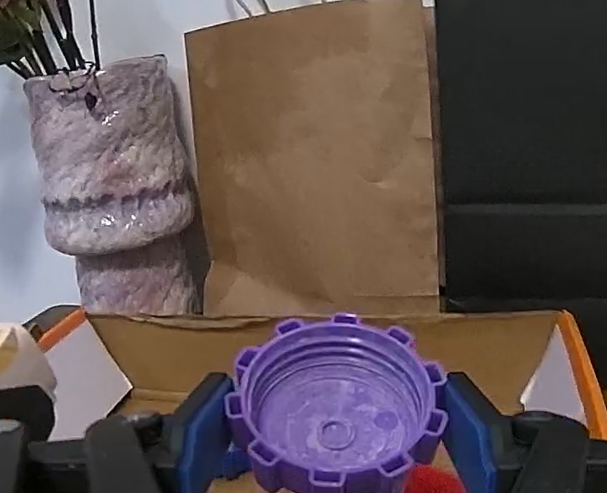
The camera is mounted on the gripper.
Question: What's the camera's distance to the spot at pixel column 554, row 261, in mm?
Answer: 377 mm.

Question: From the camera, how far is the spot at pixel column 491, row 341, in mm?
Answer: 364 mm.

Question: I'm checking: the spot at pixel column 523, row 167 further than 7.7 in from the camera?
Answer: Yes.

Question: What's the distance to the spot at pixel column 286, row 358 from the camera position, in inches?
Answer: 5.9 in.

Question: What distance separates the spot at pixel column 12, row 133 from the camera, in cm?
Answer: 64.5 cm.

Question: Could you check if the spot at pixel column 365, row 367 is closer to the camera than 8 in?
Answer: Yes.

